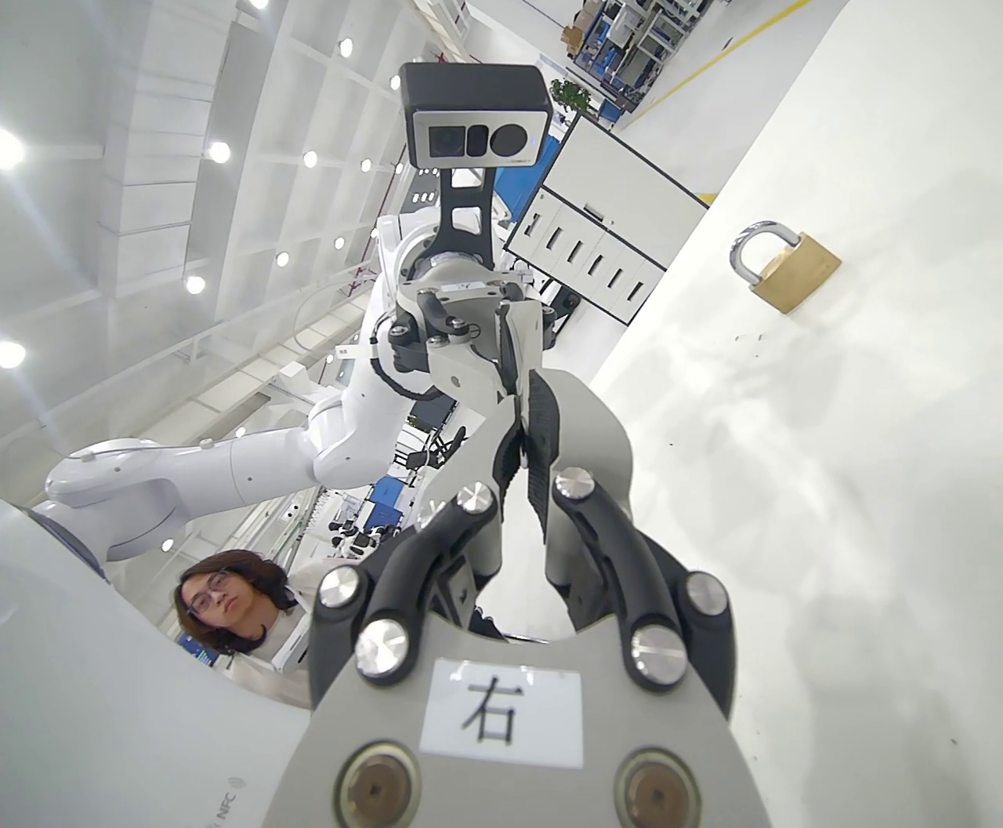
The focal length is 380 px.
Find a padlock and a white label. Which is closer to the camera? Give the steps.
Padlock: pixel (802, 266), depth ≈ 24.2 cm
White label: pixel (486, 711), depth ≈ 5.7 cm
Compare the depths: 5.7 < 24.2
Closer to the camera: white label
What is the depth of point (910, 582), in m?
0.133
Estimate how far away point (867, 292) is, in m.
0.209
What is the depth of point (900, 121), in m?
0.227
